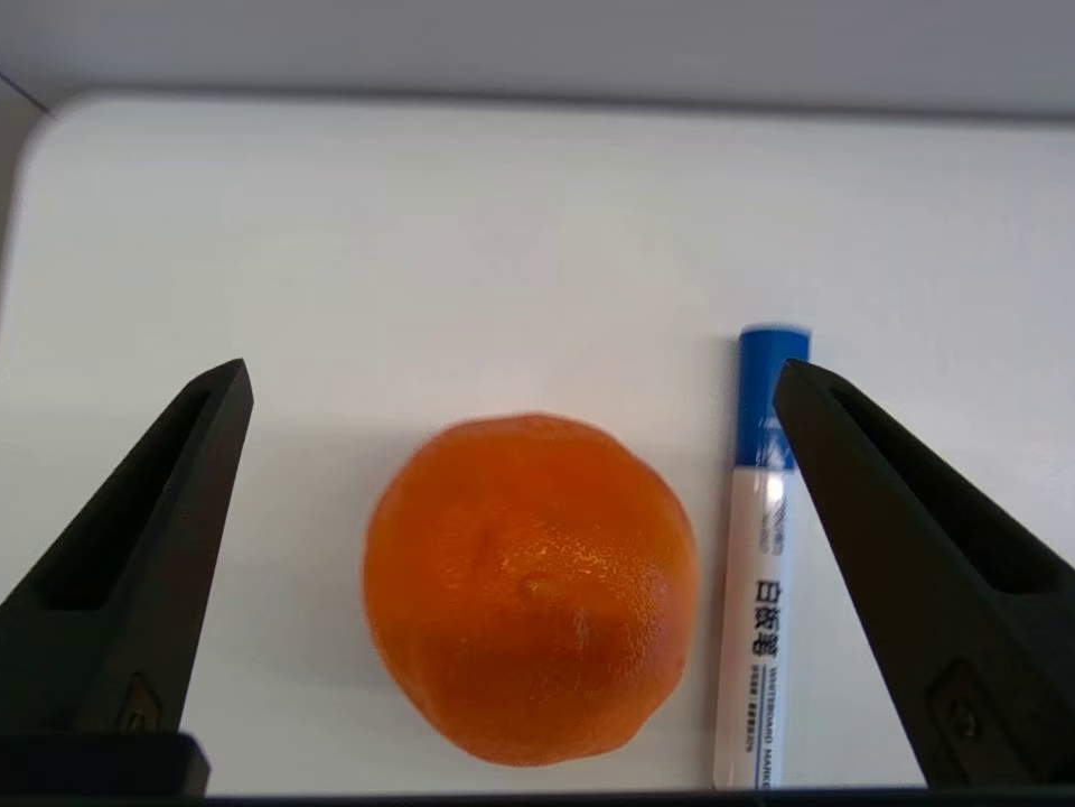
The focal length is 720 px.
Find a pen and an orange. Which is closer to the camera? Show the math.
Pen: pixel (758, 559), depth ≈ 18.9 cm
Orange: pixel (530, 587), depth ≈ 13.7 cm
Compare the depths: 13.7 < 18.9
Closer: orange
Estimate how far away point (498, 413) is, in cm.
21.6
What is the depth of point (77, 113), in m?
0.244
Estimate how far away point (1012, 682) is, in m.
0.070
